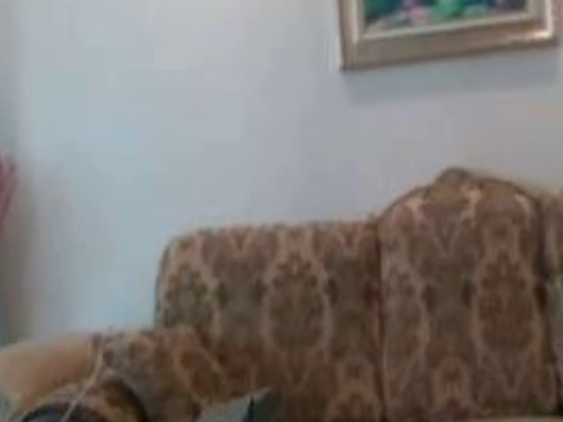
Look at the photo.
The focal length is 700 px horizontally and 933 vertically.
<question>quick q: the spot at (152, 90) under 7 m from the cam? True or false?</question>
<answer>true</answer>
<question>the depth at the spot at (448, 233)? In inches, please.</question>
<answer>Looks like 86.6 in.</answer>
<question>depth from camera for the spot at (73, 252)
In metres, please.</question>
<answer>It's roughly 2.803 m from the lens.</answer>
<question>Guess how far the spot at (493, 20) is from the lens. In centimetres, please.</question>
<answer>Estimated at 244.4 cm.</answer>
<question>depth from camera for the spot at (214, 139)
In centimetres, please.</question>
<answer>It's 268.1 cm away.</answer>
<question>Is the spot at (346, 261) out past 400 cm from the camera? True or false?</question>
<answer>false</answer>
